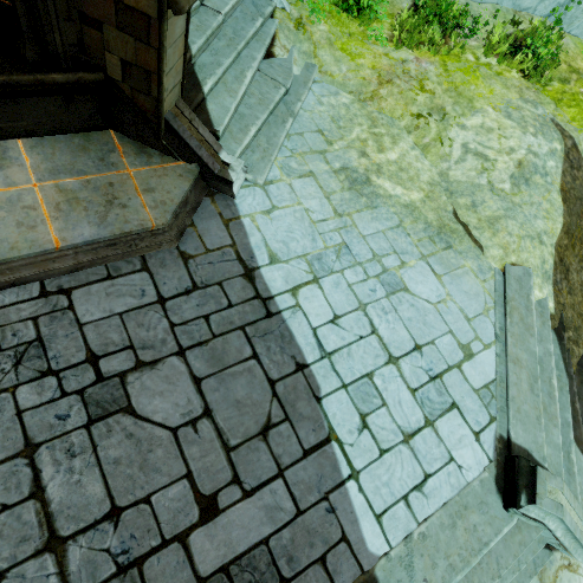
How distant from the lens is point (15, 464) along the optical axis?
360cm

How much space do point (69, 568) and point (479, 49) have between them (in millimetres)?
12264

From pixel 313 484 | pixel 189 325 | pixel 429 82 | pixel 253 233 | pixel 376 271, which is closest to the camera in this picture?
pixel 313 484

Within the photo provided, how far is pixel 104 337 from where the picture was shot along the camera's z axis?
4.35 metres

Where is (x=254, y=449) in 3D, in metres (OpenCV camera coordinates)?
(-0.42, 1.82, 4.34)

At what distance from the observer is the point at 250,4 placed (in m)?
7.42

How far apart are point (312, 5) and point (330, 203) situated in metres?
4.85

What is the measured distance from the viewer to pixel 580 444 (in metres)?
6.39

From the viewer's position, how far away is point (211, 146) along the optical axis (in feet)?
18.6

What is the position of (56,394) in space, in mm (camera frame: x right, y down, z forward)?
(-2476, 1084, 3955)

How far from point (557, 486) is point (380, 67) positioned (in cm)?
832

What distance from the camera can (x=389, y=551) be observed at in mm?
4299

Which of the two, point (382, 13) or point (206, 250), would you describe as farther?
point (382, 13)

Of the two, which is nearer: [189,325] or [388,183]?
[189,325]

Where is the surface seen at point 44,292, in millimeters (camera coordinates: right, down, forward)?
(-2864, 16, 4360)

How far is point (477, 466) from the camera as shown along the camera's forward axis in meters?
5.13

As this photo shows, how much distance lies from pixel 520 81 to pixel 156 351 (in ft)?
33.8

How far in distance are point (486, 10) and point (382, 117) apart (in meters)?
4.09

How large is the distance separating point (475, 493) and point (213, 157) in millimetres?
5911

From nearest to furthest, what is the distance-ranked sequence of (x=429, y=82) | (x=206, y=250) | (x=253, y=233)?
(x=206, y=250), (x=253, y=233), (x=429, y=82)

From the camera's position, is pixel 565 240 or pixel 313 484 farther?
pixel 565 240

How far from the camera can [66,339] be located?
422 cm

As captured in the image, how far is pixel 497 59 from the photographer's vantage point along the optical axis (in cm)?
923
